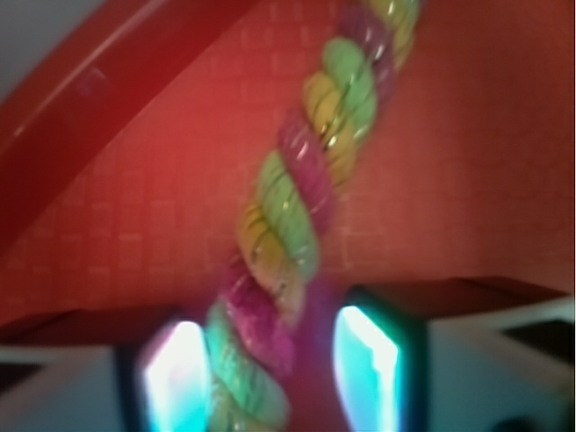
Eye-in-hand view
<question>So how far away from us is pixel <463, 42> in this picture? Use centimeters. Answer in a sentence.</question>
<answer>Along the camera's viewing axis, pixel <463, 42> is 8 centimeters out.</answer>
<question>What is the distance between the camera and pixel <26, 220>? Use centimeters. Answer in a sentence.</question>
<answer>The distance from the camera to pixel <26, 220> is 7 centimeters.</answer>
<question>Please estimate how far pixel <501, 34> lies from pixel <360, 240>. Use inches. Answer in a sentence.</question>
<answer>The real-world distance between pixel <501, 34> and pixel <360, 240> is approximately 3 inches.</answer>
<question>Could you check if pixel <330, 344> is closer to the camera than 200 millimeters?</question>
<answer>Yep.</answer>
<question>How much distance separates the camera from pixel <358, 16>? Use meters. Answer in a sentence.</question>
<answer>Pixel <358, 16> is at a depth of 0.08 meters.</answer>
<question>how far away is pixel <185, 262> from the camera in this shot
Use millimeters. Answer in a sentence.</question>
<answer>From the viewpoint of this photo, pixel <185, 262> is 72 millimeters away.</answer>
